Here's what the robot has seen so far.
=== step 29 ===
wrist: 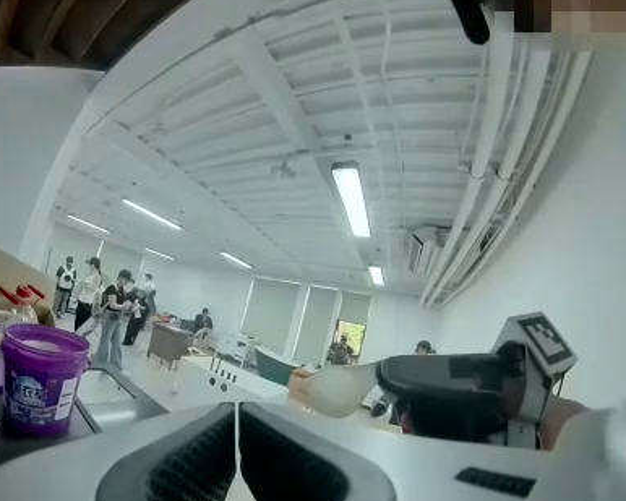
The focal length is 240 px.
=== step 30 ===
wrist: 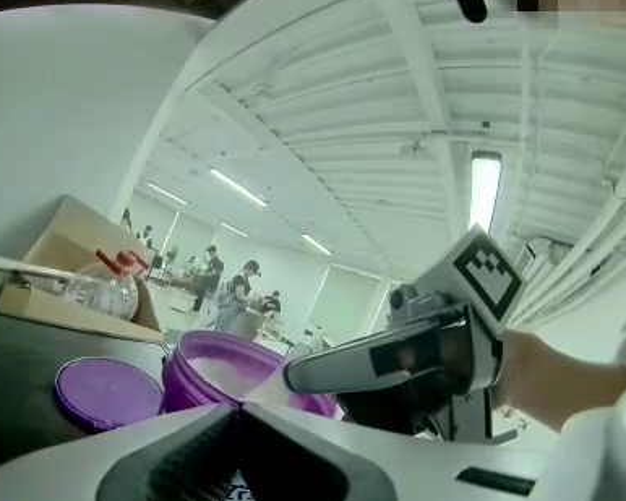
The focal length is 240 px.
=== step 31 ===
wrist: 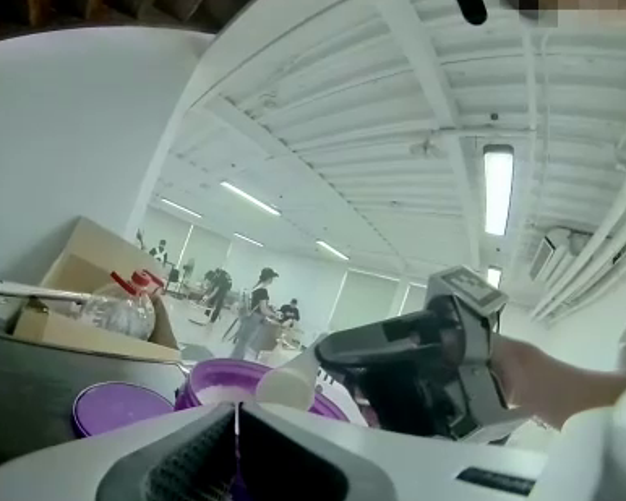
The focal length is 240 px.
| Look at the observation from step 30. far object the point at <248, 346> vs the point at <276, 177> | point at <276, 177> |
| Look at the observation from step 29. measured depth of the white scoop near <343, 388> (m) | 0.2 |
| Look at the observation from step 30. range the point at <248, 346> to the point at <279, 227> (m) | 4.6 |
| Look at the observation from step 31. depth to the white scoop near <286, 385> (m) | 0.2 |
